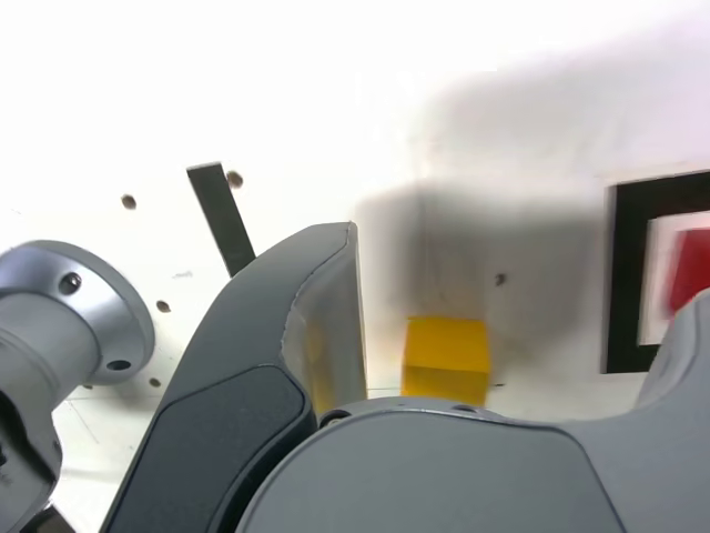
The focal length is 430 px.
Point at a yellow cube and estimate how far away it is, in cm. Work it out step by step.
Pixel: (446, 358)
Endpoints: (404, 355), (490, 364)
Apparent size = √((490 - 404)² + (364 - 355)²) = 86 px
Real size ≈ 3.9 cm
Depth = focal length · real size / apparent size = 430 · 3.9 / 86 = 19.5 cm
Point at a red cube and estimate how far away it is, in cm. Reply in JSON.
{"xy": [693, 271], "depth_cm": 19.5}
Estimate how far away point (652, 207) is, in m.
0.185
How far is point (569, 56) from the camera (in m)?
0.163
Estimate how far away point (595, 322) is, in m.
0.216
